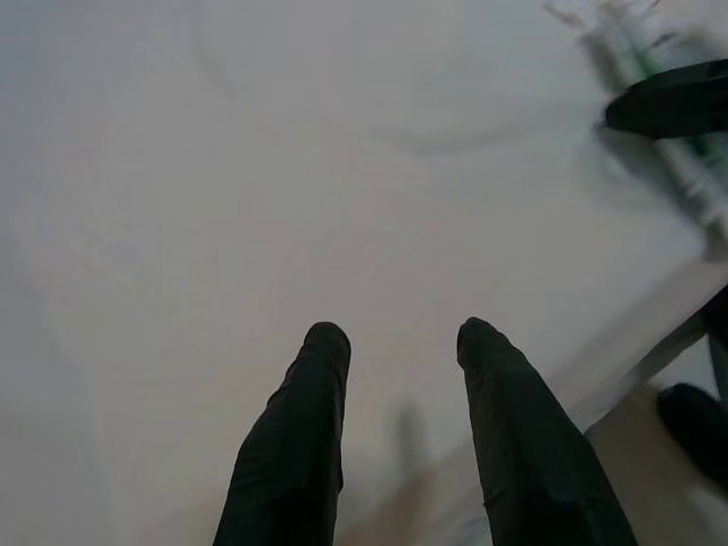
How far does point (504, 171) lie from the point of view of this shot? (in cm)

22.9

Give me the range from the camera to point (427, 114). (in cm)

24.5

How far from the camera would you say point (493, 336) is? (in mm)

93

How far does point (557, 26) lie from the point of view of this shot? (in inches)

10.0

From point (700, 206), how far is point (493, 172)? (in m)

0.094

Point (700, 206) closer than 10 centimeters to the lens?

No

